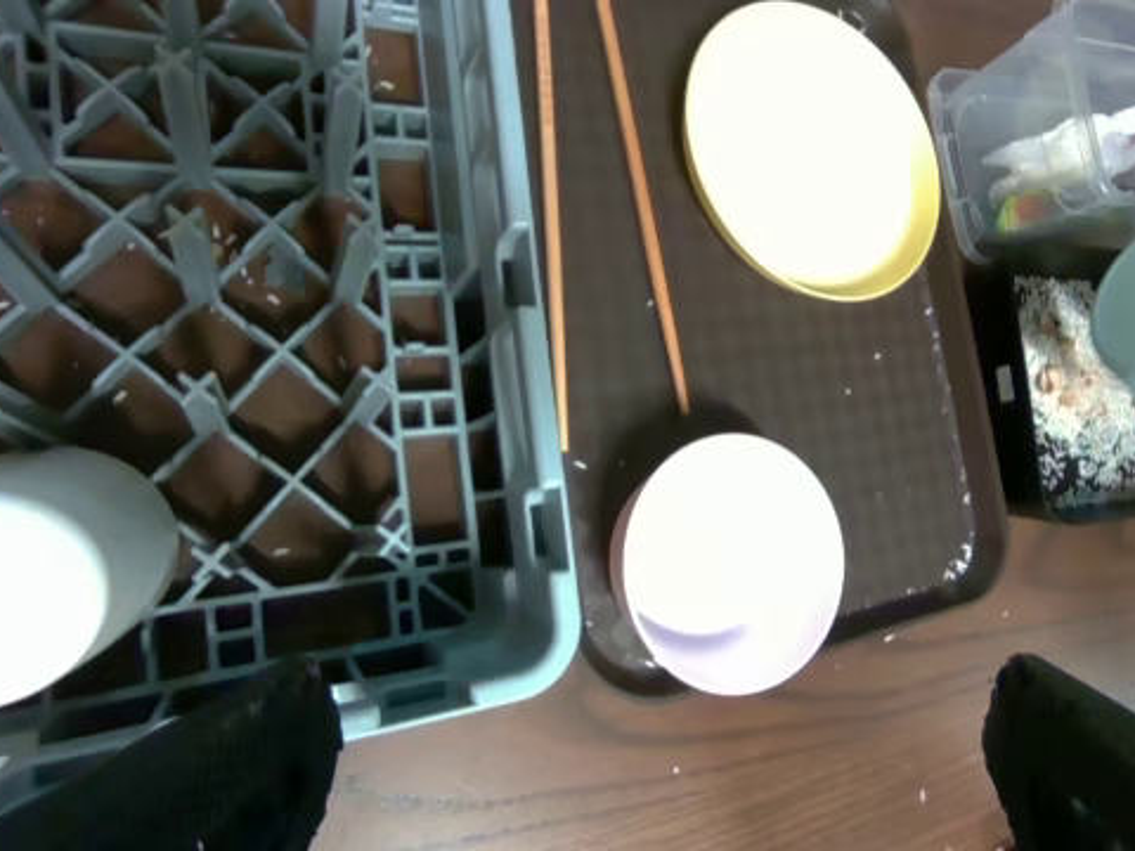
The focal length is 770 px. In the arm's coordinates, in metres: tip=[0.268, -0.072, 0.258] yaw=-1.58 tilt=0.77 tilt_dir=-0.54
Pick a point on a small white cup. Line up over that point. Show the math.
Small white cup: at (34, 544)
Spot straight below the gripper: (373, 607)
Gap right in the image: about -0.098 m
Gap up in the image: about 0.021 m
Image right, in the arm's axes = (cos(yaw), sin(yaw)) = (cos(-1.58), sin(-1.58)) = (-0.009, -1.000)
Image up, in the arm's axes = (-sin(yaw), cos(yaw)) = (1.000, -0.009)
Move = gap right * image right + gap up * image up = -0.098 * (-0.009, -1.000) + 0.021 * (1.000, -0.009) = (0.022, 0.098) m
New position = tip + move = (0.268, -0.072) + (0.022, 0.098) = (0.290, 0.026) m
Length of the move = sqrt(0.022^2 + 0.098^2) = 0.100 m
Already lined up (within 0.02 m)? 0.100 >= 0.02, so no
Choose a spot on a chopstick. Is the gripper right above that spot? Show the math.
Chopstick: at (627, 117)
Spot straight below the gripper: (373, 607)
Gap right in the image: about 0.111 m
Gap up in the image: about 0.257 m
Image right, in the arm's axes = (cos(yaw), sin(yaw)) = (cos(-1.58), sin(-1.58)) = (-0.009, -1.000)
Image up, in the arm's axes = (-sin(yaw), cos(yaw)) = (1.000, -0.009)
Move = gap right * image right + gap up * image up = 0.111 * (-0.009, -1.000) + 0.257 * (1.000, -0.009) = (0.256, -0.113) m
New position = tip + move = (0.268, -0.072) + (0.256, -0.113) = (0.524, -0.185) m
Length of the move = sqrt(0.256^2 + (-0.113)^2) = 0.280 m
Lined up (within 0.02 m)? 0.280 >= 0.02, so no
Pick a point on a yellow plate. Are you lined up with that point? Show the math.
Yellow plate: at (805, 131)
Spot straight below the gripper: (373, 607)
Gap right in the image: about 0.228 m
Gap up in the image: about 0.282 m
Image right, in the arm's axes = (cos(yaw), sin(yaw)) = (cos(-1.58), sin(-1.58)) = (-0.009, -1.000)
Image up, in the arm's axes = (-sin(yaw), cos(yaw)) = (1.000, -0.009)
Move = gap right * image right + gap up * image up = 0.228 * (-0.009, -1.000) + 0.282 * (1.000, -0.009) = (0.280, -0.231) m
New position = tip + move = (0.268, -0.072) + (0.280, -0.231) = (0.548, -0.303) m
Length of the move = sqrt(0.280^2 + (-0.231)^2) = 0.363 m
Lined up (within 0.02 m)? 0.363 >= 0.02, so no
